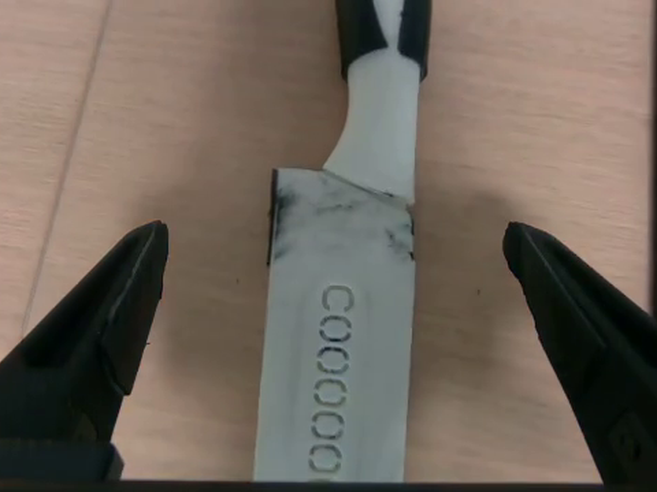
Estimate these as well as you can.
(1) Looking at this photo, what's the depth of the handle seen at (383, 41)?
Options: 15 cm | 21 cm | 30 cm
Solution: 15 cm
(2) Range to the spot at (612, 351)?
Options: 9 cm | 4 cm
Solution: 9 cm
(3) camera to the spot at (464, 187) distance pls
Options: 34 cm | 71 cm | 16 cm | 8 cm
Solution: 16 cm
(4) What's the 3D distance the handle seen at (383, 41) to the spot at (452, 135)?
Options: 9 cm | 4 cm
Solution: 4 cm
